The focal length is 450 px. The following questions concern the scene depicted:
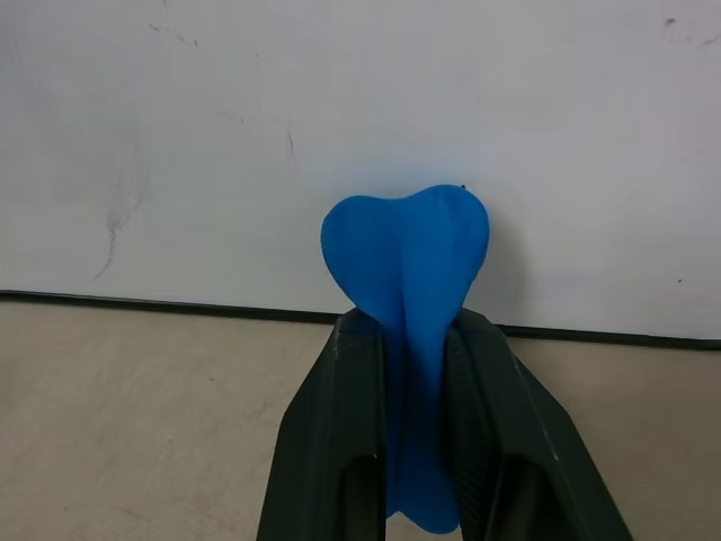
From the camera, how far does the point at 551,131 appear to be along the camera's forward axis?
10.4 cm

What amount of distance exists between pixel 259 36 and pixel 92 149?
0.199ft

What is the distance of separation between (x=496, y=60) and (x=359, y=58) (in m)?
0.03

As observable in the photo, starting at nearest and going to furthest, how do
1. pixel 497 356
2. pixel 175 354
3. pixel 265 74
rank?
pixel 497 356
pixel 265 74
pixel 175 354

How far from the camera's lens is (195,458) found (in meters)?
0.13

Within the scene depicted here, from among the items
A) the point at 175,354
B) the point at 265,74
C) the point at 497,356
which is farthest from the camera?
the point at 175,354

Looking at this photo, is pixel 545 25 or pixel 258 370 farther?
pixel 258 370

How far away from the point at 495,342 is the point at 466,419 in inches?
0.60

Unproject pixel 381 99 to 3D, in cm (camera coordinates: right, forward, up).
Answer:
(0.6, 10.5, 4.1)

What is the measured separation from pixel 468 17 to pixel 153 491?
0.14 meters

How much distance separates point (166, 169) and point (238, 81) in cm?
3.5

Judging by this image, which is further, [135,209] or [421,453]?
[135,209]

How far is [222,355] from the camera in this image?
0.14m

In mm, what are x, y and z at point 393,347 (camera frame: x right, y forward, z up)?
(7, 84, -15)

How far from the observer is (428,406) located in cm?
8.2

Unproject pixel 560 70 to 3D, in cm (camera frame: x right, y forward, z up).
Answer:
(4.5, 9.7, 4.4)

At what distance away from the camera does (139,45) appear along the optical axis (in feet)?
0.35

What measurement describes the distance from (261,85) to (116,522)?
0.392ft

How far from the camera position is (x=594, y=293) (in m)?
0.12

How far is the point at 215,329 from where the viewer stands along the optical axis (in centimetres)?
14.6

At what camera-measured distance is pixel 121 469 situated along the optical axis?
125 millimetres

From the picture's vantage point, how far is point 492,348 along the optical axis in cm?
7.4
